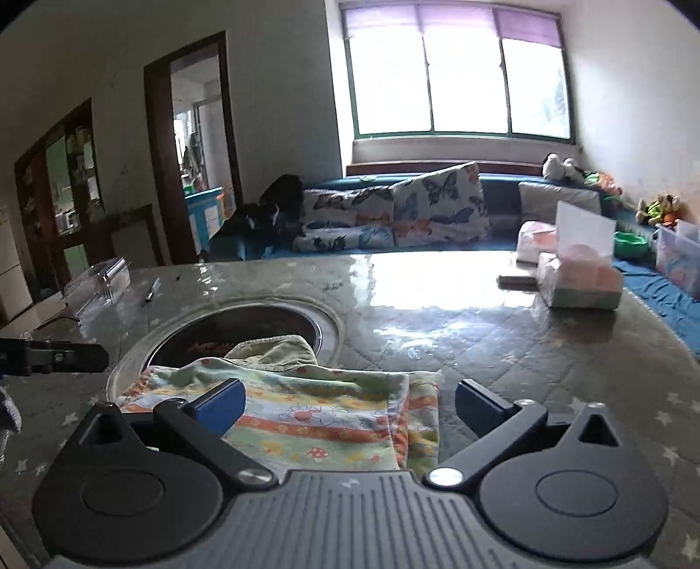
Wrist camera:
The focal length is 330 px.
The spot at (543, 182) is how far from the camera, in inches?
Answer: about 70.1 in
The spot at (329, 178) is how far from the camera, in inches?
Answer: about 84.0 in
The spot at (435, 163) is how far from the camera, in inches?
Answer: about 87.3 in
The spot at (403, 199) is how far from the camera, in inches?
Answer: about 73.6 in
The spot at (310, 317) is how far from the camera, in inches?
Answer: about 17.4 in
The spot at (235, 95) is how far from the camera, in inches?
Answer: about 76.1 in
